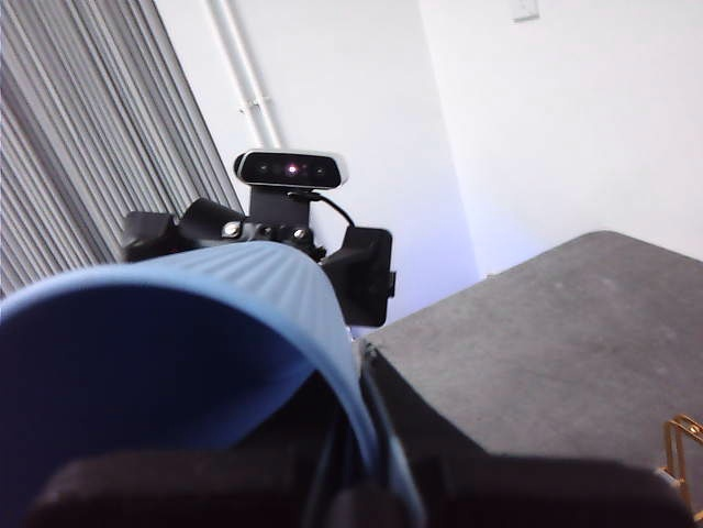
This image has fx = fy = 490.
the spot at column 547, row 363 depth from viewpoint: 31 inches
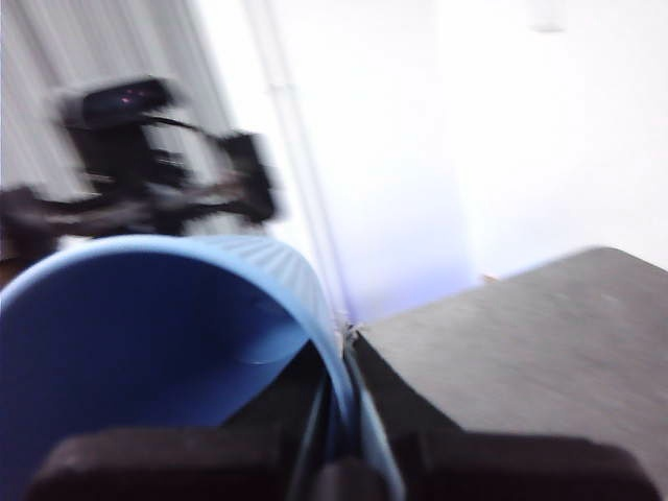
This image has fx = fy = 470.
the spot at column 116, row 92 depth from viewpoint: 12 inches
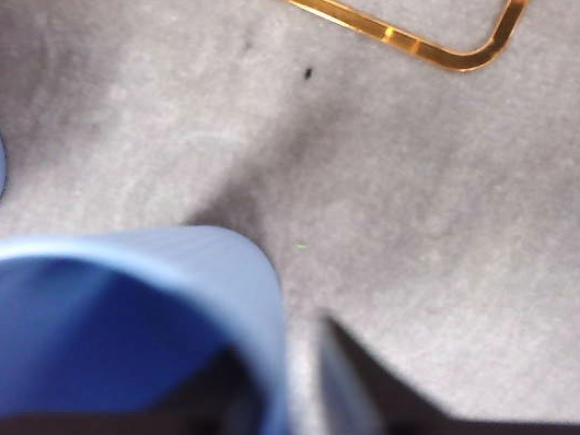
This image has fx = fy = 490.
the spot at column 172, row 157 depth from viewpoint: 8 inches
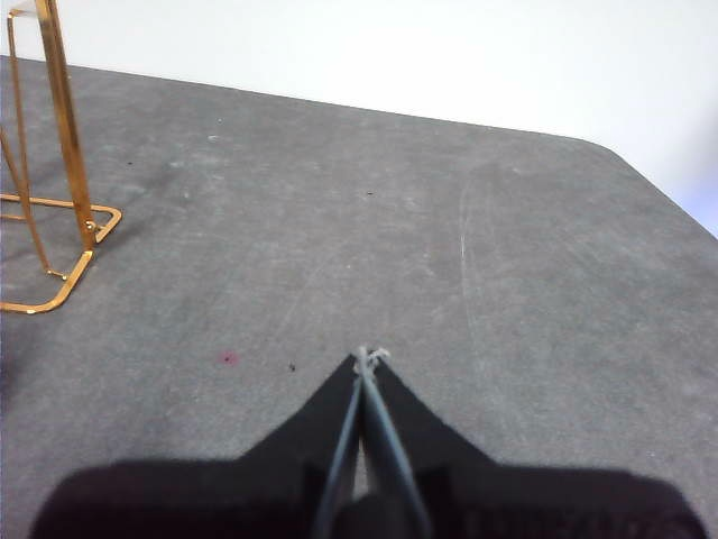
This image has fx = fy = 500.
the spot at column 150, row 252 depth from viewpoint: 14 inches
